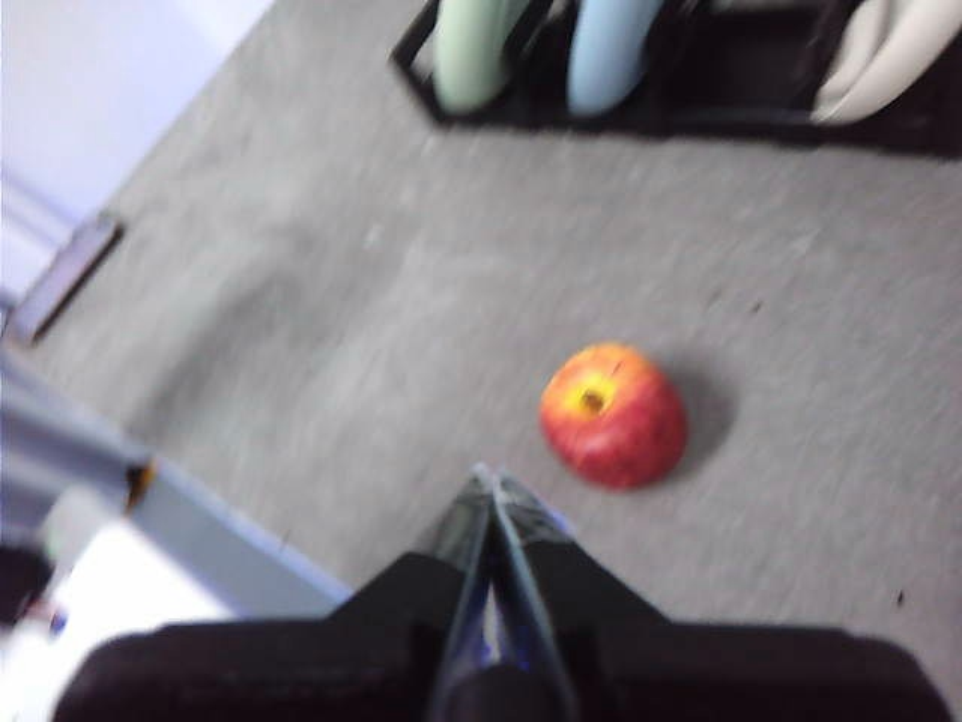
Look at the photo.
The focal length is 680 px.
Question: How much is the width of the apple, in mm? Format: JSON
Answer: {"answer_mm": 75}

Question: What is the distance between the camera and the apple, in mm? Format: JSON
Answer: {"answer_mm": 322}

